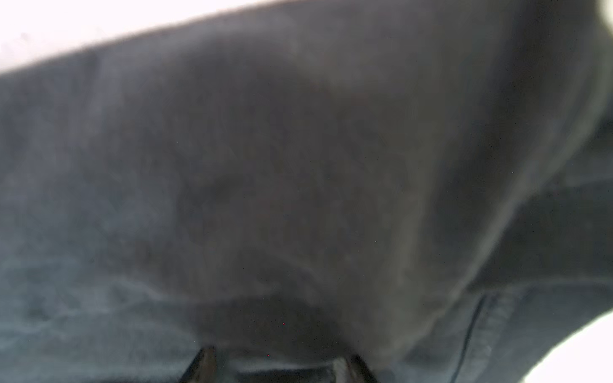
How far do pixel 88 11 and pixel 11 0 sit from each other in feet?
0.053

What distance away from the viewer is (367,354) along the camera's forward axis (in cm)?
9.1

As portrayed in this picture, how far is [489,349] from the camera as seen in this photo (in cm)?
10.2

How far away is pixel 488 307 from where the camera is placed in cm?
9.6

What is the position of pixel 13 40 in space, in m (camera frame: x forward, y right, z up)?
(0.059, -0.068, 0.033)

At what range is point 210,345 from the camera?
0.279 feet

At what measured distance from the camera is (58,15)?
5.9cm

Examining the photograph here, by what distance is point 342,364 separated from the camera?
83 mm

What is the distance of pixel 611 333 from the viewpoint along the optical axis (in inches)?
4.07

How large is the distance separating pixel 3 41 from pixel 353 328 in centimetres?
11.3

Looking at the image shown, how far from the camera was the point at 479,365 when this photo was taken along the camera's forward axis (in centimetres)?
10.4

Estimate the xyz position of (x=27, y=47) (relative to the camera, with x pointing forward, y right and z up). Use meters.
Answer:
(0.060, -0.065, 0.032)

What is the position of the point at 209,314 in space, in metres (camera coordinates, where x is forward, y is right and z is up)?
(0.083, -0.030, -0.035)

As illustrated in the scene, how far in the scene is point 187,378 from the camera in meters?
0.072

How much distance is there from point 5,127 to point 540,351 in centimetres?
17.1
